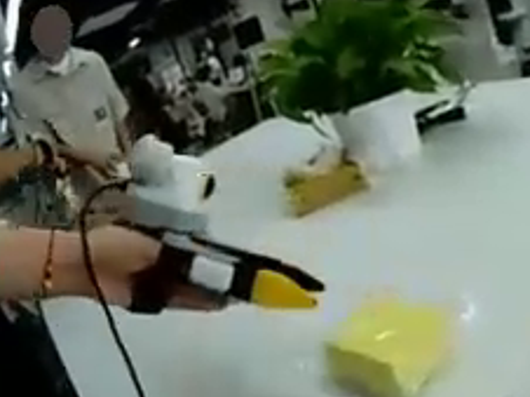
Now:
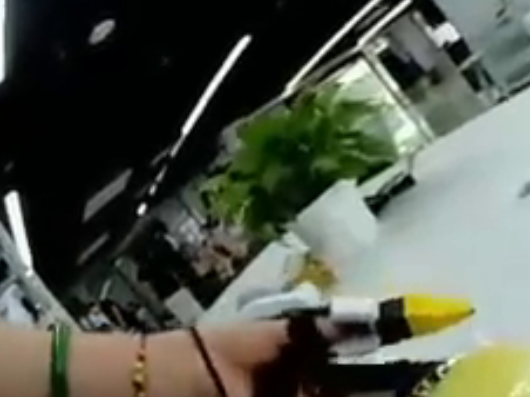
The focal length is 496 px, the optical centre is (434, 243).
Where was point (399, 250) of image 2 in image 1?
[444, 182]
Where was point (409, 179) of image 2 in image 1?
[458, 112]
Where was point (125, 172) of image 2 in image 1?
[131, 3]
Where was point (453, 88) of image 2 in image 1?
[476, 30]
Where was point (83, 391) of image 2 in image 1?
moved
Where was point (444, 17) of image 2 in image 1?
out of view
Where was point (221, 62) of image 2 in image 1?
out of view
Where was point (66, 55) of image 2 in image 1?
out of view
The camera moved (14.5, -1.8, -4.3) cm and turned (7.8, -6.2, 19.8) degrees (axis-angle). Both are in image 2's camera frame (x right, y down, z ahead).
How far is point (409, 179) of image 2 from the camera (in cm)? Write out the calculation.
Same point in image 1: (458, 112)
Lens distortion: small
Corrected for the turn = (458, 112) rotated by (-7.8, 6.2, -19.8) degrees = (476, 171)
Disparity in x = 476 - 409 = 67 px
Pixels from centre = 476 - 434 = 42 px
Depth = (focal length * move right - pixels from centre * move ahead) / disparity = (496 * 14.5 - 42 * (-4.3)) / 67 = (7192 - (-180.6)) / 67 = 7372.6 / 67 = 110.0 cm
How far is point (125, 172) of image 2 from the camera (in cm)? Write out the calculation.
Same point in image 1: (131, 3)
Lens distortion: too large to triangulate
Depth ≈ 509.5 cm
